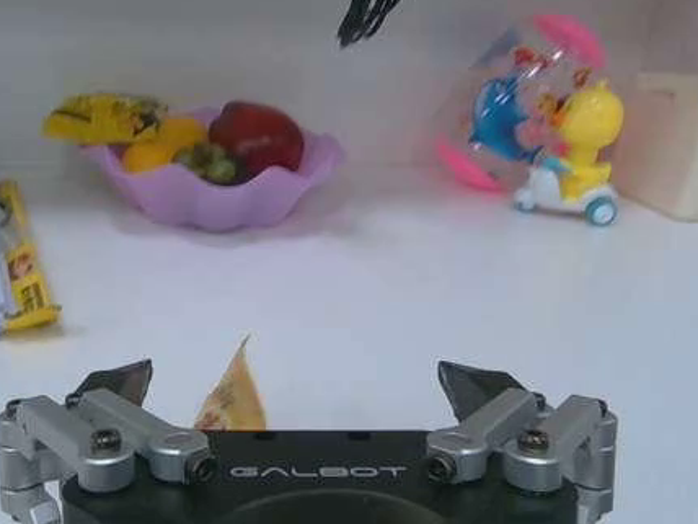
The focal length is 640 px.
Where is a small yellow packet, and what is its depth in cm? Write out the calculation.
Location: (100, 118)
Edges: (46, 118), (162, 118)
Span in the image = 162 - 46 = 116 px
Real span ~ 9.1 cm
Depth = focal length * real span / span in the image = 640 * 9.1 / 116 = 50.2 cm
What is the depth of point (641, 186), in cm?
64.0
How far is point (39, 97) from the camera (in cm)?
59.3
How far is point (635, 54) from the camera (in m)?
0.741
